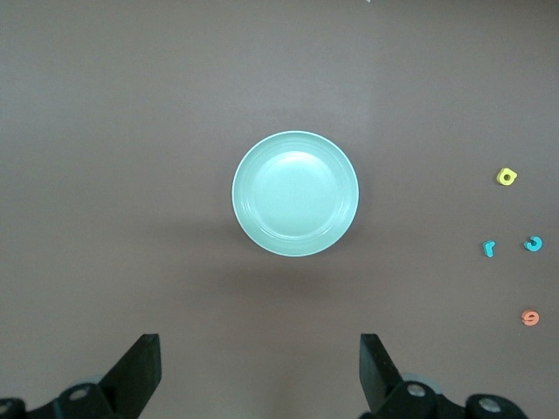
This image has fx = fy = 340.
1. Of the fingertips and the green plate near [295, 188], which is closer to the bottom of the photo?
The fingertips are nearer the bottom of the photo than the green plate near [295, 188].
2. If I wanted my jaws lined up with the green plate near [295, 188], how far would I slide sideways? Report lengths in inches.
It's 1.2 inches right.
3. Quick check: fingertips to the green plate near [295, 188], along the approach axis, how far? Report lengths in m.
The green plate near [295, 188] is 0.389 meters ahead.
